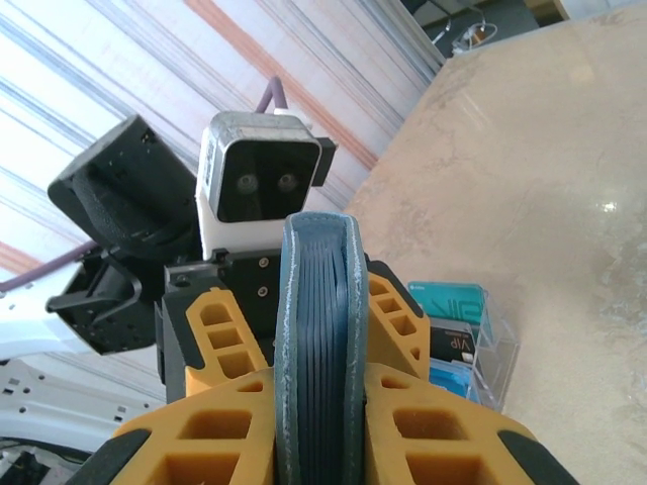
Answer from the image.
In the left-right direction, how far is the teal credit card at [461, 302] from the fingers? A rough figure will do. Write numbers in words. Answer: thirteen centimetres right
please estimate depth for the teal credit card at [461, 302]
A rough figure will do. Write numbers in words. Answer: thirty-seven centimetres
